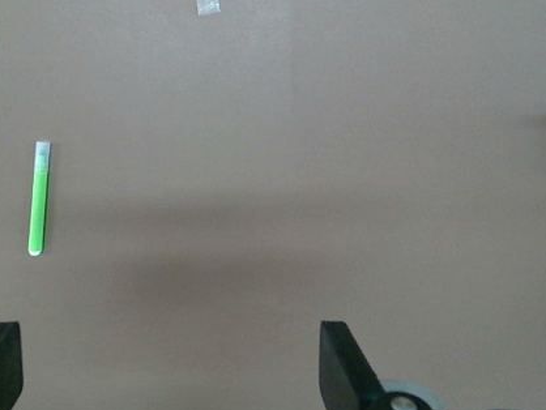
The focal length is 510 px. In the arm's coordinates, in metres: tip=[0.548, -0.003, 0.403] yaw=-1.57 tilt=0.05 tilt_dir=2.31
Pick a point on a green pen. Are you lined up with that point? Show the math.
Green pen: pixel (41, 152)
Where the gripper would land: (209, 150)
Error right in the picture ≈ -0.192 m
Error up in the picture ≈ 0.001 m
Picture right, in the arm's axes = (cos(yaw), sin(yaw)) = (cos(-1.57), sin(-1.57)) = (0.001, -1.000)
Picture up, in the arm's axes = (-sin(yaw), cos(yaw)) = (1.000, 0.001)
Move = error right · picture right + error up · picture up = -0.192 · (0.001, -1.000) + 0.001 · (1.000, 0.001) = (0.001, 0.192) m
Target = tip + move = (0.548, -0.003) + (0.001, 0.192) = (0.549, 0.189) m
Length of the move = √(0.001² + 0.192²) = 0.192 m
Lined up (within 0.02 m)? 0.192 ≥ 0.02, so no
